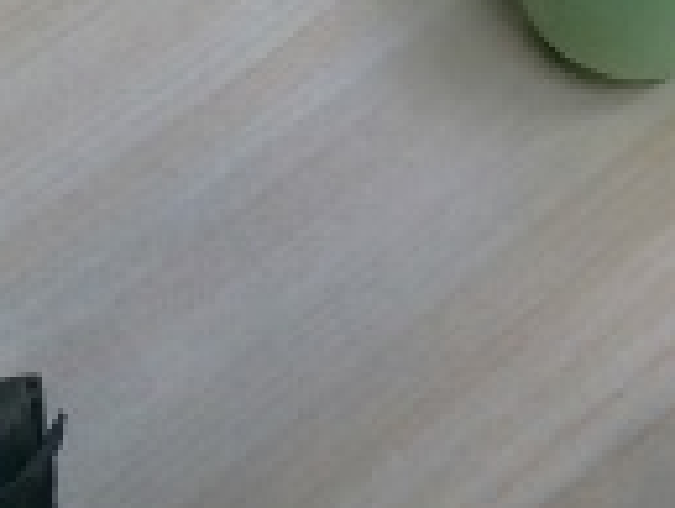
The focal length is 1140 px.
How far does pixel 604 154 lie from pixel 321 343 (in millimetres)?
44

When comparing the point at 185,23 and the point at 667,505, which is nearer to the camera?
the point at 667,505

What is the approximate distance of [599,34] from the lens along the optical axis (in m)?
0.13

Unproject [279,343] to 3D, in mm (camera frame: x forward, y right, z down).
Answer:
(131, -7, 10)

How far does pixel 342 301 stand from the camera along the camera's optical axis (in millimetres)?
134

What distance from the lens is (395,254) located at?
0.449ft

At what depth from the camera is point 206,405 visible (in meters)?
0.13

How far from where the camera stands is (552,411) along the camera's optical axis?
0.427 ft

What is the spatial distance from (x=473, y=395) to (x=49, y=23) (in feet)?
0.23

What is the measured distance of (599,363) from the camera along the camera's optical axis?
133 mm

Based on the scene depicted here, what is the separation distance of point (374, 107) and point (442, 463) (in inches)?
1.82

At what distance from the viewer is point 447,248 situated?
0.14 metres

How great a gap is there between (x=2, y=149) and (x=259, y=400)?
0.144 feet

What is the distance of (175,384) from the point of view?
0.420 feet

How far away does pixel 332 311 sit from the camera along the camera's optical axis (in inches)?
5.24

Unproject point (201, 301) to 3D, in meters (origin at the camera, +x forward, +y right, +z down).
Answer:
(0.132, -0.016, 0.006)

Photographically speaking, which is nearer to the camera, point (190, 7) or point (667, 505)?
point (667, 505)

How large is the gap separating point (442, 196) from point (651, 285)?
0.091 feet

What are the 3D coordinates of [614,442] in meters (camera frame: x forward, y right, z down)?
(0.129, 0.032, 0.022)

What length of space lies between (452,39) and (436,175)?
20 mm
